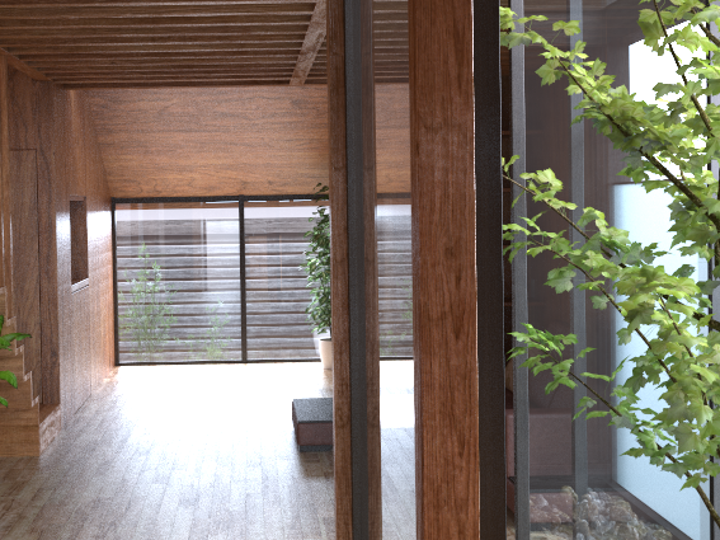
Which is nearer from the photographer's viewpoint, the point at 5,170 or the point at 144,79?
the point at 5,170

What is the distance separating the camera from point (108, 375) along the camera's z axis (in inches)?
383

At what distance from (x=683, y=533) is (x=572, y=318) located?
0.90 m

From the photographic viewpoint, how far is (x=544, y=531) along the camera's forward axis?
424 cm

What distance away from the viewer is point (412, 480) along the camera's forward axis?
9.08 ft

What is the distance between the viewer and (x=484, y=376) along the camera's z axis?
2.08 meters

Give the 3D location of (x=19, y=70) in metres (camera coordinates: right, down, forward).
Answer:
(-2.04, -1.20, 6.58)

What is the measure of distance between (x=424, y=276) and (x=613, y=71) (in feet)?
7.96

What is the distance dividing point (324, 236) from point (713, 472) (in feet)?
22.0

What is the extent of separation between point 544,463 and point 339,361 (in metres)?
0.84

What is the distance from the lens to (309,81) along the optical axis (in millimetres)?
7801

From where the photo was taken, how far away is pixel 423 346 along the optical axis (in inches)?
79.3

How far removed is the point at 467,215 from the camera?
6.59ft

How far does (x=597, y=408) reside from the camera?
4238mm

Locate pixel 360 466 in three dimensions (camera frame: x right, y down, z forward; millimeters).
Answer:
(-3, 707, 4087)

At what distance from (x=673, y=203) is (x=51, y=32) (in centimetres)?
316

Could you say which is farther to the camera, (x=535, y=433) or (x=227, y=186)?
(x=227, y=186)

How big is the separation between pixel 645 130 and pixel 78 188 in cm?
579

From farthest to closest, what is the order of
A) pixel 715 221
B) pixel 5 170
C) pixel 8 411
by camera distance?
pixel 8 411 → pixel 5 170 → pixel 715 221

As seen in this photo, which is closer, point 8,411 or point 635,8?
point 635,8

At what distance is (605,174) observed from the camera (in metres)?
4.19

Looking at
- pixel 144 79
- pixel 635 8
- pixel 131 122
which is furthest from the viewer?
pixel 131 122

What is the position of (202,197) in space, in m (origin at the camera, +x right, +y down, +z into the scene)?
(-1.45, -0.67, 10.30)
